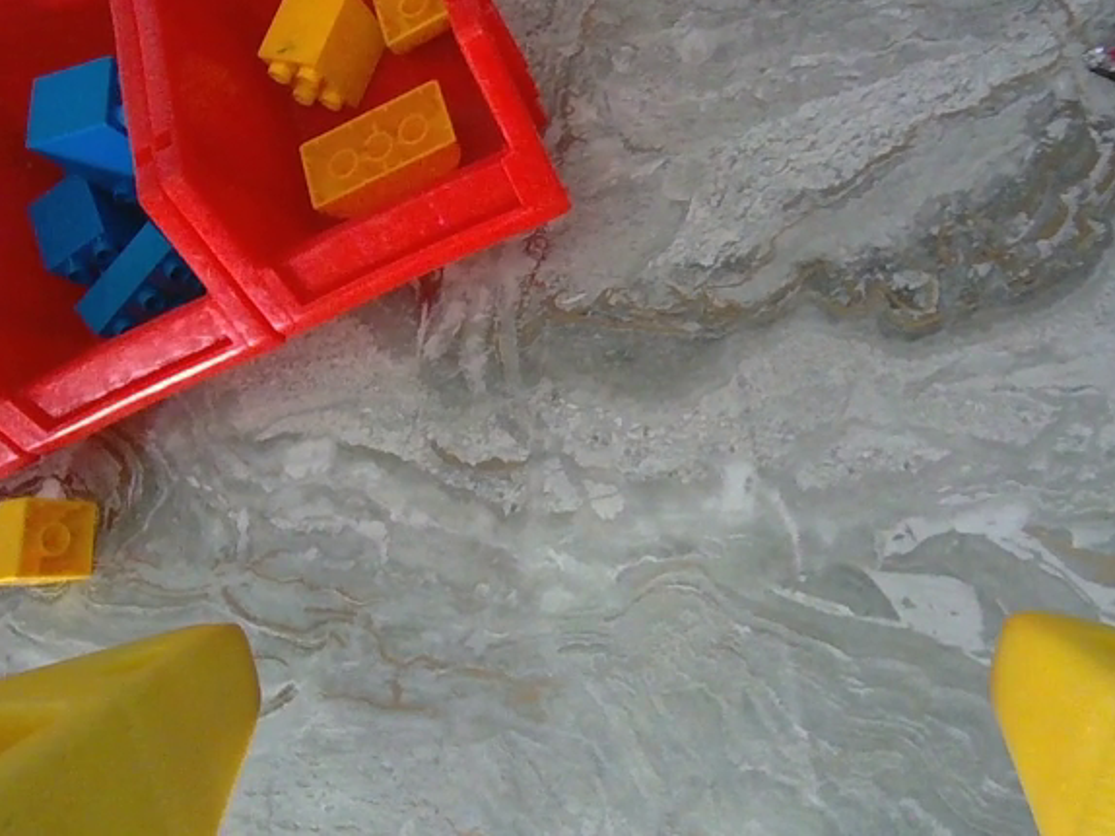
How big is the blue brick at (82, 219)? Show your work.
True span: about 3.8 cm
Edge pixels: (45, 262), (106, 194)
Span in the image = sqrt((106 - 45)^2 + (262 - 194)^2) = 91 px
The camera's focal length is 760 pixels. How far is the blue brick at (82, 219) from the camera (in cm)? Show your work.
Distance = focal length * true span / span in the image = 760 * 3.8 / 91 = 31.7 cm
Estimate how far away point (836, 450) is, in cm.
25.0
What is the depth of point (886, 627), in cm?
23.3
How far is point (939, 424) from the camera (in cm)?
24.3
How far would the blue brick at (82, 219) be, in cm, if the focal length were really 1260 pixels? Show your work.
Distance = focal length * true span / span in the image = 1260 * 3.8 / 91 = 52.6 cm
